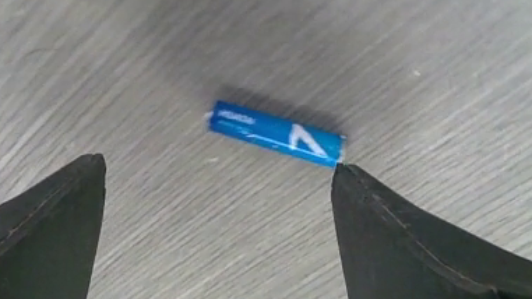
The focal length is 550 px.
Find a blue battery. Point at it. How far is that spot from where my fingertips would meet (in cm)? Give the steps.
Where the fingertips would meet: at (216, 176), depth ≈ 14.9 cm
Blue battery: at (303, 141), depth ≈ 16.5 cm
Ahead = object depth − fingertip depth = 16.5 − 14.9 = 1.6 cm
Right of the fingertips ≈ 2.6 cm
Down from the fingertips ≈ -0.8 cm
Straight-line distance = √(ahead² + right² + down²) = √(1.6² + 2.6² + (-0.8)²) = 3.2 cm
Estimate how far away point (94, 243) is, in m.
0.143
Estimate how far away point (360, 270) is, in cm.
12.1
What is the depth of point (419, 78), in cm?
15.8
